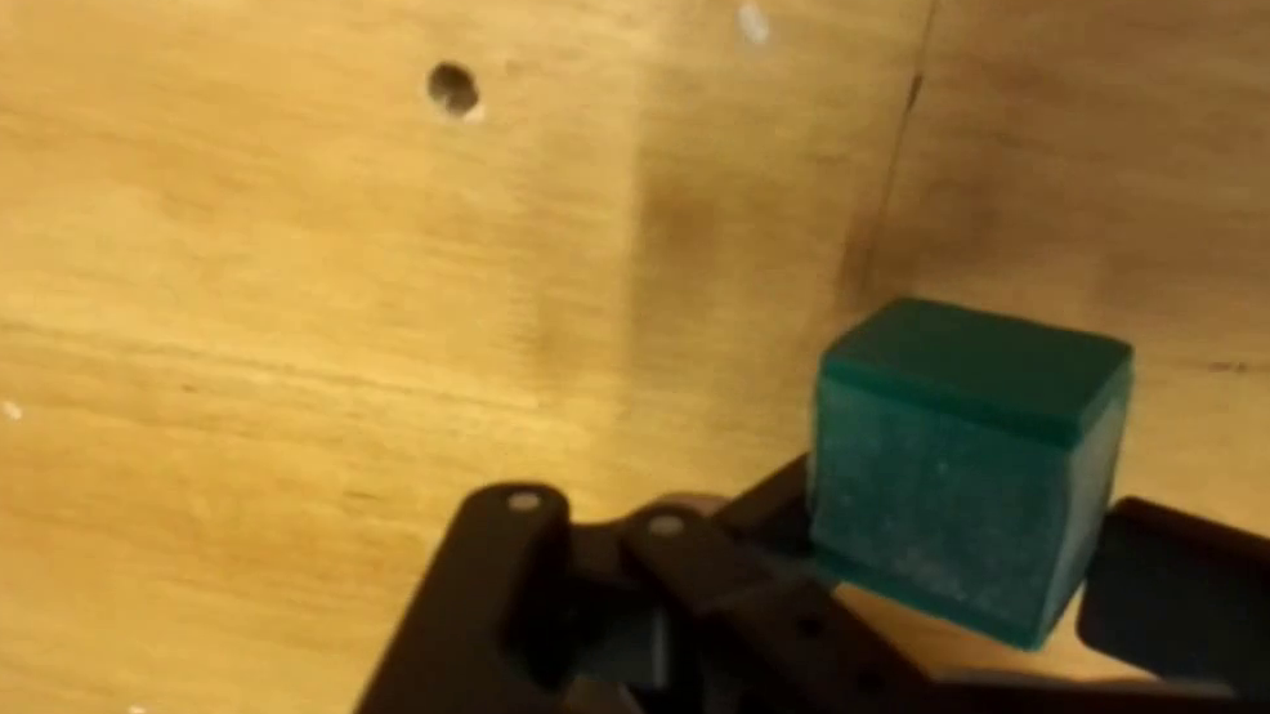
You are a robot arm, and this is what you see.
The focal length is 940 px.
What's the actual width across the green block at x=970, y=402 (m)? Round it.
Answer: 0.04 meters.
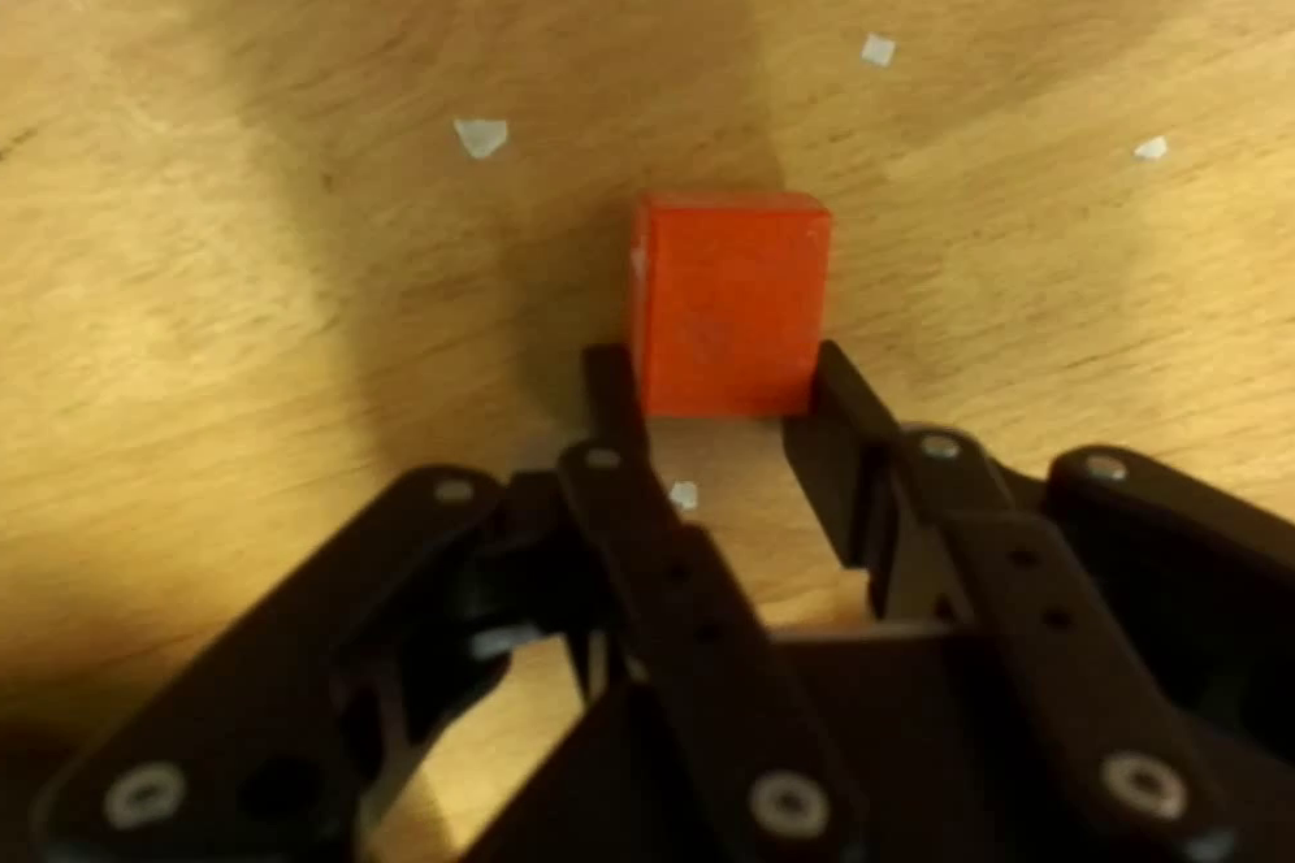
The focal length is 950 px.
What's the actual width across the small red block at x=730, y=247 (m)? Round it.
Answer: 0.03 meters.
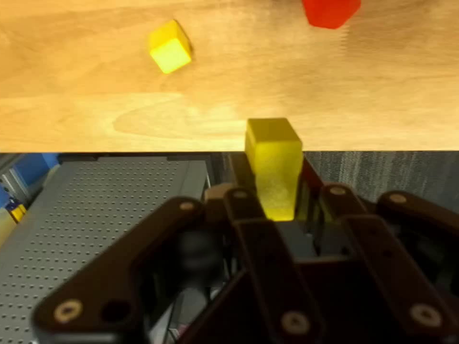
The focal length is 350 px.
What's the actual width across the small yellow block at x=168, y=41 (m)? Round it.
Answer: 0.03 meters.
